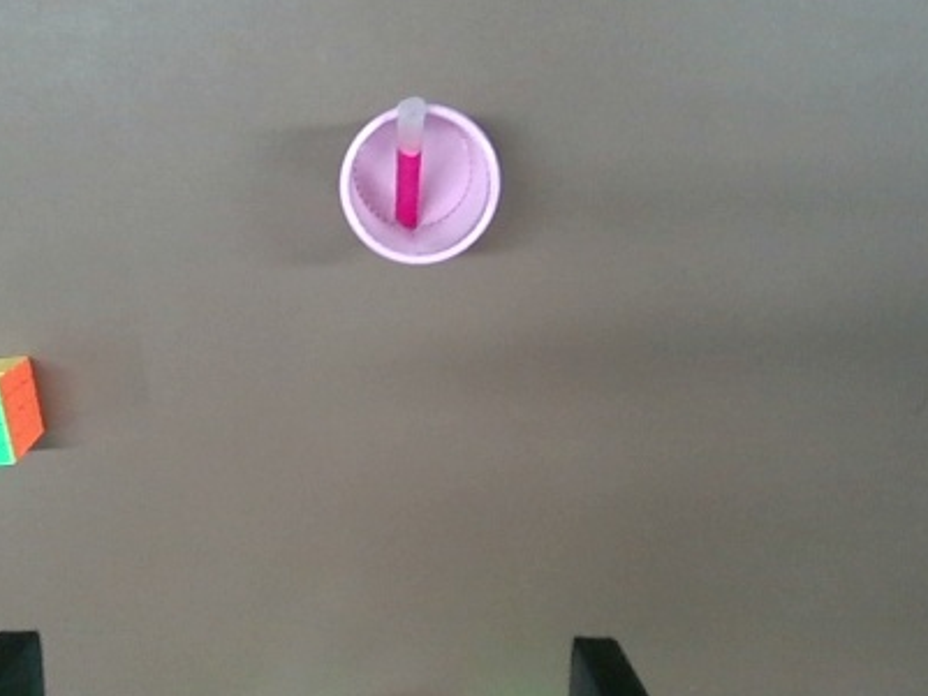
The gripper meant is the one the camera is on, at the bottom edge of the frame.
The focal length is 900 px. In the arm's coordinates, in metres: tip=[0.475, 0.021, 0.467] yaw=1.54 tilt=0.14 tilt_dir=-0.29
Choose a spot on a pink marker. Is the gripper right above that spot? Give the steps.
Pink marker: at (410, 112)
Spot straight below the gripper: (373, 292)
Offset right in the picture ≈ 0.024 m
Offset up in the picture ≈ 0.116 m
Picture right, in the arm's axes = (cos(yaw), sin(yaw)) = (cos(1.54), sin(1.54)) = (0.031, 1.000)
Picture up, in the arm's axes = (-sin(yaw), cos(yaw)) = (-1.000, 0.031)
Move = offset right × picture right + offset up × picture up = 0.024 × (0.031, 1.000) + 0.116 × (-1.000, 0.031) = (-0.115, 0.028) m
New position = tip + move = (0.475, 0.021) + (-0.115, 0.028) = (0.360, 0.049) m
Length of the move = √((-0.115)² + 0.028²) = 0.118 m
Lined up (within 0.02 m)? 0.118 ≥ 0.02, so no
